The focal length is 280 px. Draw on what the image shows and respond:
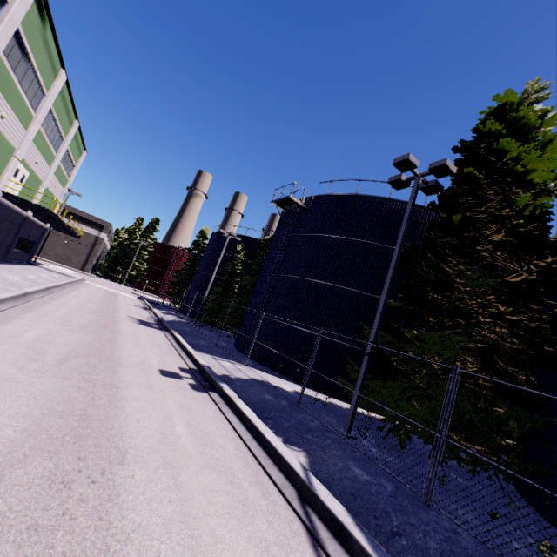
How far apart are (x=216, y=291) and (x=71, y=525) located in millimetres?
30856

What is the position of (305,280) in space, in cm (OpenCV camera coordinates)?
(170, 14, 1788)

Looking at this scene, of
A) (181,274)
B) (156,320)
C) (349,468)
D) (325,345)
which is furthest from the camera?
(181,274)

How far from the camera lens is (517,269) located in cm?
928

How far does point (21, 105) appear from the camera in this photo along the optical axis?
17.7m

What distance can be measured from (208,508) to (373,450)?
6.53m

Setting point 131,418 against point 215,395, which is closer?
point 131,418

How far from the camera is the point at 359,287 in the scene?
53.4ft

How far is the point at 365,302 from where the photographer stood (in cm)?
1602

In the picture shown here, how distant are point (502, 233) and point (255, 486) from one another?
1076 centimetres

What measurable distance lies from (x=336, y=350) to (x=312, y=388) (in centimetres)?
253

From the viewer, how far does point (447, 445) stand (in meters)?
8.65

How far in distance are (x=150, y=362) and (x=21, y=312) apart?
5.65 m

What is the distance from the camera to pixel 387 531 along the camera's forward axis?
4914 millimetres

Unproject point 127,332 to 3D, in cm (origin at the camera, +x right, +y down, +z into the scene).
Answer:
(-750, 270, 1384)

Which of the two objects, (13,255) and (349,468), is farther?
(13,255)

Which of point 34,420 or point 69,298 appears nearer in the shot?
point 34,420

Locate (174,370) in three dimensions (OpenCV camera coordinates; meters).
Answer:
(-3.82, 3.37, 10.23)

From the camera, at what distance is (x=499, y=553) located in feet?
16.5

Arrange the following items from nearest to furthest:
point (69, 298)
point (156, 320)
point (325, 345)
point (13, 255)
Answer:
point (325, 345), point (69, 298), point (156, 320), point (13, 255)

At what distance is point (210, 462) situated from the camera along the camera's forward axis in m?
5.12

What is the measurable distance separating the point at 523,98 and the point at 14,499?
20.1 meters

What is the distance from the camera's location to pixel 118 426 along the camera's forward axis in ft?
17.3
